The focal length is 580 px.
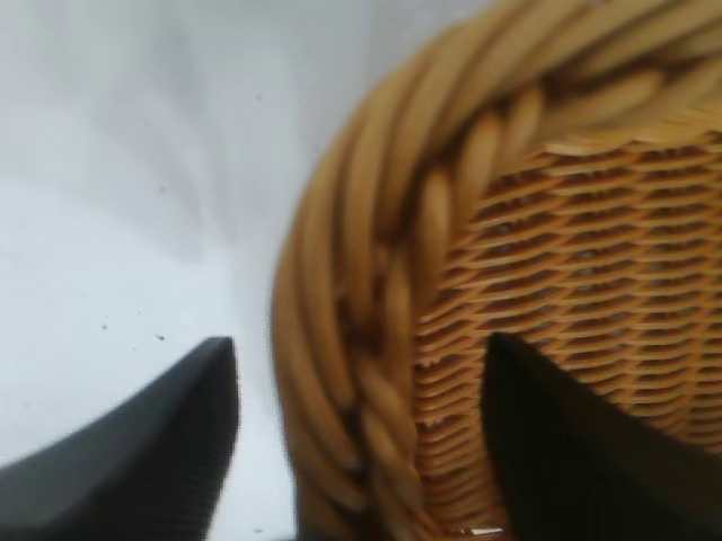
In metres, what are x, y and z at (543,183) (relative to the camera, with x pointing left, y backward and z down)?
(-0.044, -0.146, -0.018)

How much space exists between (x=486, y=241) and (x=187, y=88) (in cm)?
8.2

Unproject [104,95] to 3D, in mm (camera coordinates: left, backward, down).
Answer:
(61, -135, -37)

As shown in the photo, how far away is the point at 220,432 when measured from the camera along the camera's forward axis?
0.109m

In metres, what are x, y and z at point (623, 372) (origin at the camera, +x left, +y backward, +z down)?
(-0.076, -0.175, 0.035)

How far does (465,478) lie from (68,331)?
119 millimetres

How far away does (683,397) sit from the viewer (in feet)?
0.612

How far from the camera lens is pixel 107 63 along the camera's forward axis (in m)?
0.133

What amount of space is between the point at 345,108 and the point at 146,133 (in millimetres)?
49

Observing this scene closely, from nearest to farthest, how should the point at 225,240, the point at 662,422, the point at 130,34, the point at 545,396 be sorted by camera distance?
the point at 545,396
the point at 130,34
the point at 225,240
the point at 662,422

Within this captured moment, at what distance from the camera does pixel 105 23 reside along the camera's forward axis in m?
0.130

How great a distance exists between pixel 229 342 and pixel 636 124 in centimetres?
11.4

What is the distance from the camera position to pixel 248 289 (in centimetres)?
15.9

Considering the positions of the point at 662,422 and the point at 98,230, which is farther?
the point at 662,422

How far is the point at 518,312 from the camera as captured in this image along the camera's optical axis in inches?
6.18

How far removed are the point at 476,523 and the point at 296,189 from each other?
0.118 meters

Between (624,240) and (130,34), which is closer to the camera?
(130,34)

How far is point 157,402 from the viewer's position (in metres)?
0.089

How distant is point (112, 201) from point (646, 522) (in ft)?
0.427

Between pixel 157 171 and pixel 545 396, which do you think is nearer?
pixel 545 396

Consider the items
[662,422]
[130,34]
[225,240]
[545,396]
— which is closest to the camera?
[545,396]

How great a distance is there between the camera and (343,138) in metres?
0.151

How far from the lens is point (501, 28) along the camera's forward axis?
14.6 cm
